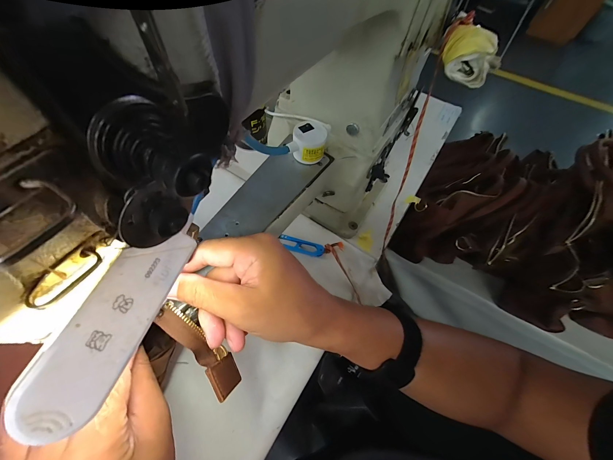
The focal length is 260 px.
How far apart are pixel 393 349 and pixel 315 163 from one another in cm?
20.4

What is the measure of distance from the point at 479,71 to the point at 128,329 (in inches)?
10.73

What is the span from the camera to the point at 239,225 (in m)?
0.25

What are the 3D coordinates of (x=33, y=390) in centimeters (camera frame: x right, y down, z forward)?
(-7.9, 4.7, 7.5)

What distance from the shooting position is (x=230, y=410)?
29.0 centimetres

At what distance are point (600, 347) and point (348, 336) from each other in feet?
2.50

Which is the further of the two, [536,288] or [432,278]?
[432,278]

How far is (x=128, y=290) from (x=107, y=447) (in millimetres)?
109

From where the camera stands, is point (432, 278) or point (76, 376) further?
point (432, 278)

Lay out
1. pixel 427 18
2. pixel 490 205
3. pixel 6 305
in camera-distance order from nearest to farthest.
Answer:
pixel 6 305, pixel 427 18, pixel 490 205

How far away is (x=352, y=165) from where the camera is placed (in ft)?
1.03

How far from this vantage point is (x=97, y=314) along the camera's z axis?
8.8 cm

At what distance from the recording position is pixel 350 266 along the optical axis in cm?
37.9

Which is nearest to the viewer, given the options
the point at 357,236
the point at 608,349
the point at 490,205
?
the point at 357,236

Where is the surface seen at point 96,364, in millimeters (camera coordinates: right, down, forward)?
(-69, 45, 85)

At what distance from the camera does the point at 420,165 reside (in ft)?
1.76

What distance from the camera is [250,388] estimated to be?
30.1 centimetres

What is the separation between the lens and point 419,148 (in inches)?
21.73

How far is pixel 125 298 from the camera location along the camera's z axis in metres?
0.10

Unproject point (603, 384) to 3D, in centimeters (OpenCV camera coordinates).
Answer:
(25.9, 13.5, 22.5)

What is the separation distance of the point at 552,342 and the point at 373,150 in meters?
0.65

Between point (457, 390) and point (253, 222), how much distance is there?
0.820 ft

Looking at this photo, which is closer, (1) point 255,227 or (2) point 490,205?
(1) point 255,227
